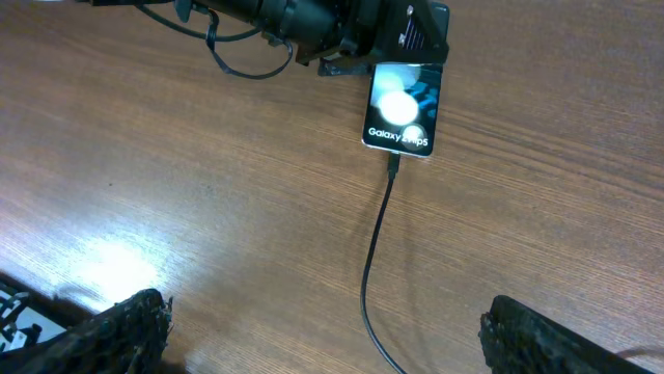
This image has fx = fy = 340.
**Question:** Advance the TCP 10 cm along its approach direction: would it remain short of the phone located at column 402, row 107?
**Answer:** Yep

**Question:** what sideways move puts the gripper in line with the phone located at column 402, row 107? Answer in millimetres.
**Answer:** Something like 73 mm to the right.

